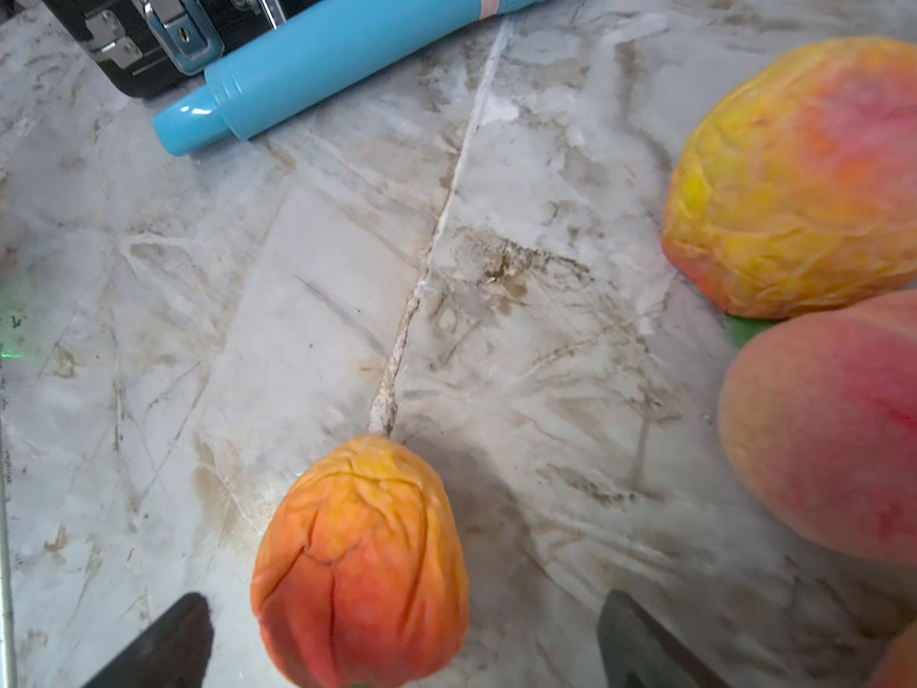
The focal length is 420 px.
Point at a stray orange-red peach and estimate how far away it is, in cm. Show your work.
Location: (360, 522)
Opposite edges: (250, 597), (460, 540)
Apparent span = √((460 − 250)² + (597 − 540)²) = 218 px
Real span ≈ 5.9 cm
Depth = focal length × real span / apparent span = 420 × 5.9 / 218 = 11.4 cm
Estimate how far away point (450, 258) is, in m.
0.185
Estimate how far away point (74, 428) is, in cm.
19.7
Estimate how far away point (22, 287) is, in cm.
22.7
